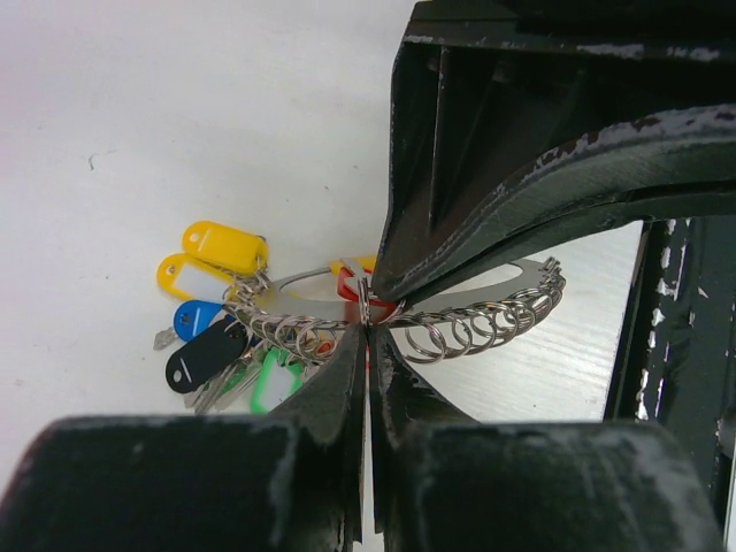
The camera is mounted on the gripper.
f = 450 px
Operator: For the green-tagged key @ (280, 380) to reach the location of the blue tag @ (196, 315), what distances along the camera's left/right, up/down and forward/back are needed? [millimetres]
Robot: left by 42, up by 31 and forward by 1
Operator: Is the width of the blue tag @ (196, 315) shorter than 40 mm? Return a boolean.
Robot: true
